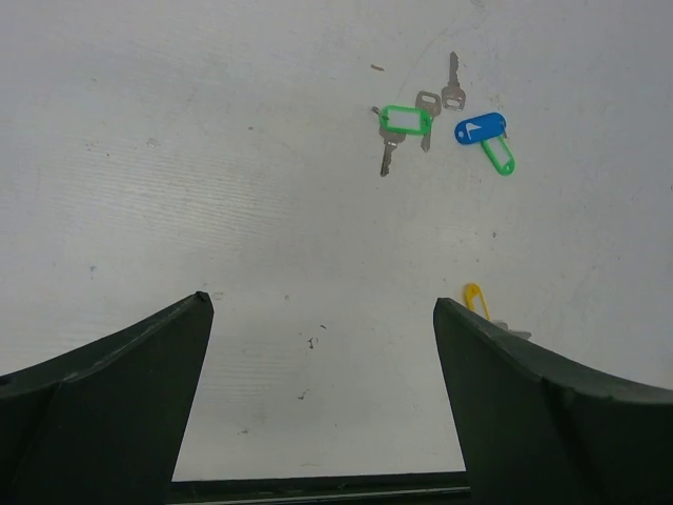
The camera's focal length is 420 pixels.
The tag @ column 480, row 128 right or left of gripper?
Answer:
right
camera frame: the location of the key @ column 452, row 94 relative to the tag @ column 480, row 128, as left/right, up/down, forward/back distances? I need it in cm.
Answer:
left 2.5; up 3.2; forward 0.1
